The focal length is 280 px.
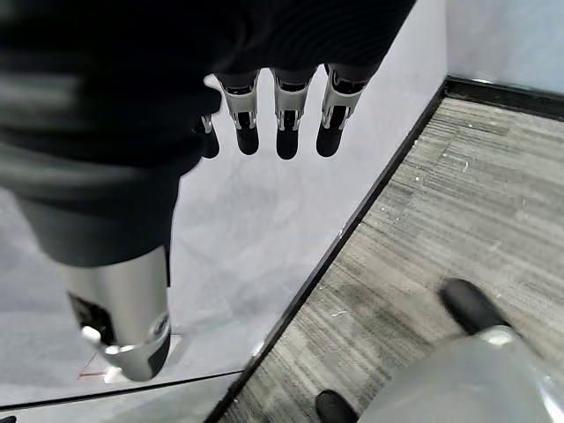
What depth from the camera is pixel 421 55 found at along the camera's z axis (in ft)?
1.72

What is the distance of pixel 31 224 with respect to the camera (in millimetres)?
58

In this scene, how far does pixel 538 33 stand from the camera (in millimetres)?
481

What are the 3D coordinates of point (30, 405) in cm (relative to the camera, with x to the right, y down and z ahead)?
(-30.5, 23.3, 35.1)

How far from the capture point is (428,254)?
613 millimetres

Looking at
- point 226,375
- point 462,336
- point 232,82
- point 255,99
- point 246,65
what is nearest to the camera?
point 246,65

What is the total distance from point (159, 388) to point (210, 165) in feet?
1.41

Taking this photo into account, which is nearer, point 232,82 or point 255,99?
point 232,82

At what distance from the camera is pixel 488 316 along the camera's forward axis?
0.51 meters

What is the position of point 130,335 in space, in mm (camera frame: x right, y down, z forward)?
(-37, 30, 75)

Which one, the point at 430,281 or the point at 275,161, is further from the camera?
the point at 430,281

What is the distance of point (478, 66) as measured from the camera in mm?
612

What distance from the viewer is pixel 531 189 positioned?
557 mm

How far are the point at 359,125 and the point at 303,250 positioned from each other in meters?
0.27

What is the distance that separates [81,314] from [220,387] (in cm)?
71.0

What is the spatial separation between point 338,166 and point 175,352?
449mm

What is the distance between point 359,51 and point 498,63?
726 mm

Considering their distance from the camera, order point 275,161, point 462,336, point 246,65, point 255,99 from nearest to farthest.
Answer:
point 246,65 < point 255,99 < point 275,161 < point 462,336

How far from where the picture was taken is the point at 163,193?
0.204 ft

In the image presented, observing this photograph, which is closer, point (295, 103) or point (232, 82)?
point (232, 82)

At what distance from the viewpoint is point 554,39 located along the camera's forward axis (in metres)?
0.47

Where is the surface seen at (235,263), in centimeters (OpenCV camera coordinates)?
(-5.6, 6.6, 47.4)

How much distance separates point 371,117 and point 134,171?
1.799 feet
